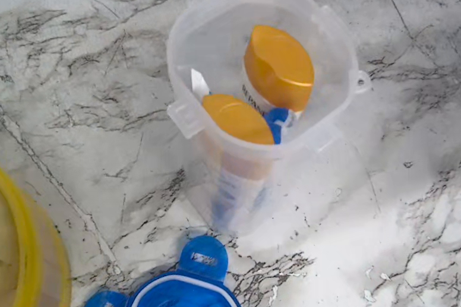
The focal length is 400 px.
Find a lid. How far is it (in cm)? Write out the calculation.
Pixel: (277, 60)
Edges: (243, 59), (314, 77)
Size in the image = √((314 − 243)² + (77 − 59)²) = 73 px
Real size ≈ 3.5 cm
Distance = focal length × real size ÷ size in the image = 400 × 3.5 ÷ 73 = 19.2 cm
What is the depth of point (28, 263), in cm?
20.6
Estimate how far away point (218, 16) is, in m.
0.184
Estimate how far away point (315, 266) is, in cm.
27.7
